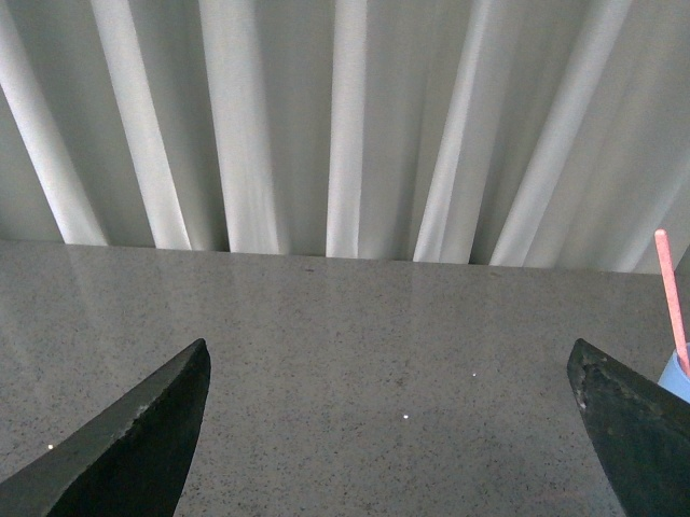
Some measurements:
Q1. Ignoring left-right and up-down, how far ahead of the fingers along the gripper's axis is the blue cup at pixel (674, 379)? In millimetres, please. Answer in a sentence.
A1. Along where the gripper points, the separation between its tips and the blue cup at pixel (674, 379) is 172 millimetres.

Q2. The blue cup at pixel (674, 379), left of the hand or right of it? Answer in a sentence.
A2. The blue cup at pixel (674, 379) is positioned to the gripper's right.

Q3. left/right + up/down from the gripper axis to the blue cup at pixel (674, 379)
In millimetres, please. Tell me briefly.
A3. The gripper should go 256 millimetres right and 182 millimetres down.

